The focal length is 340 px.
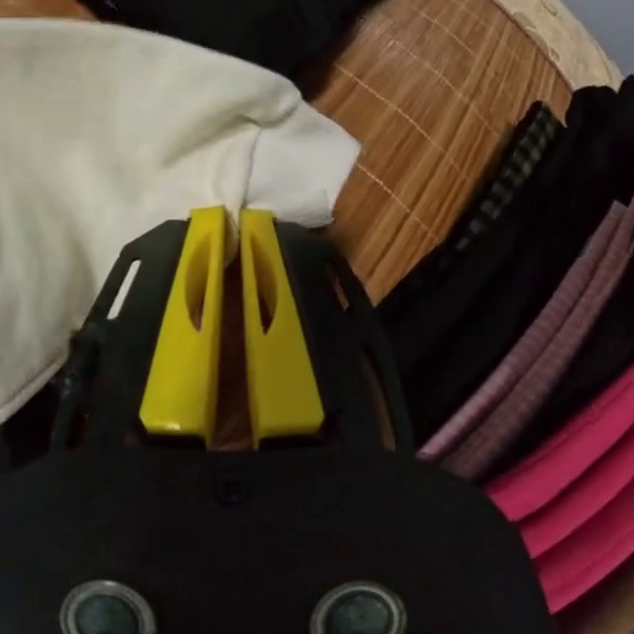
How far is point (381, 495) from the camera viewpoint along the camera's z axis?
56 millimetres

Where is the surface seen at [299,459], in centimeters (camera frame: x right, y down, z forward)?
(-0.2, 2.4, 5.8)

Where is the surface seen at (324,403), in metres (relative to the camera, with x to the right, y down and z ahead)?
(0.002, 0.018, 0.073)

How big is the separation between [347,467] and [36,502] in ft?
0.171

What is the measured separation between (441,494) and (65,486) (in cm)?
6.3

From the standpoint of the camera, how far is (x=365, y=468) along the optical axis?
5.9 centimetres

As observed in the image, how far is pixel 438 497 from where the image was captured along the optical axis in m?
0.058

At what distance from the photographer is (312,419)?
0.071 meters

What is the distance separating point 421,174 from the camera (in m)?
0.223

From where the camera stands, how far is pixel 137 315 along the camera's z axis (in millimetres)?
76

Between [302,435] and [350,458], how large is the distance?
14 millimetres

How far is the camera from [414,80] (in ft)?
0.700

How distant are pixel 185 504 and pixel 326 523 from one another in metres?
0.022

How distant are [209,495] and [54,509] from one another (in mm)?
26

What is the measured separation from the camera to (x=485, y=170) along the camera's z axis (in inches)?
9.43

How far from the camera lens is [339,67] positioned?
8.13 inches

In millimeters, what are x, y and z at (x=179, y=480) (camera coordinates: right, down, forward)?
(-21, 28, 51)
